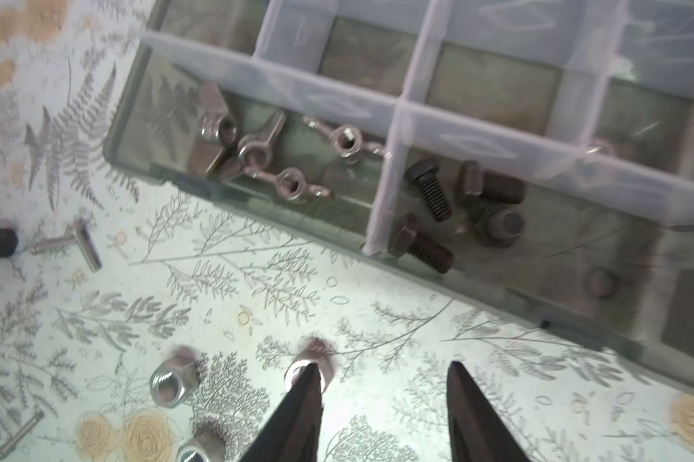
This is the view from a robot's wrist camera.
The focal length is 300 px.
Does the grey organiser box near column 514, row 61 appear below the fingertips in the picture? Nope.
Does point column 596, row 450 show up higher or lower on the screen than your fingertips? Lower.
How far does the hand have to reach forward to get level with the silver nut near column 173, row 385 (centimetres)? 5.7cm.
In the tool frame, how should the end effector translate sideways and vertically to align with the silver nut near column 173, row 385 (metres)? 0.133m to the left; 0.084m down.
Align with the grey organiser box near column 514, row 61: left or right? Right.
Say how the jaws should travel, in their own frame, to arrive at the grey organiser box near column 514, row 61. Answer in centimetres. 7.5cm to the right; 8.5cm up; 13.3cm forward.
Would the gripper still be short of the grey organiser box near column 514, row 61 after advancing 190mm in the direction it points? Nope.
